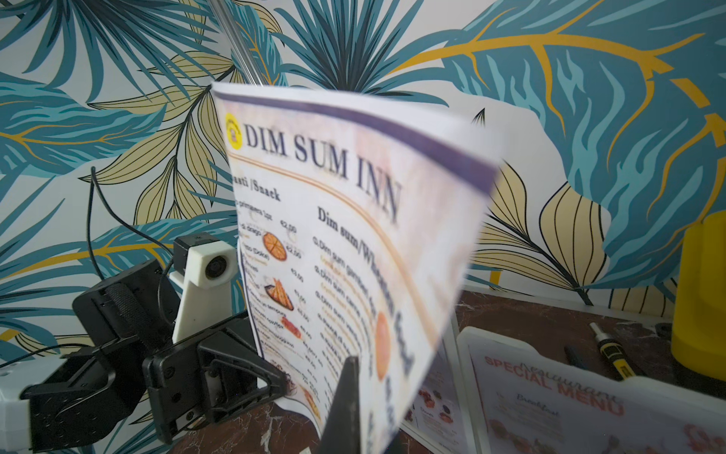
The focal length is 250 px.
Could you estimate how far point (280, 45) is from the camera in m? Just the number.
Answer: 0.665
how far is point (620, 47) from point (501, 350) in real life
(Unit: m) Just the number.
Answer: 0.351
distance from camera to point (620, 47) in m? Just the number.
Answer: 0.293
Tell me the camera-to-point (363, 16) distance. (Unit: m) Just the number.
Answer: 0.481
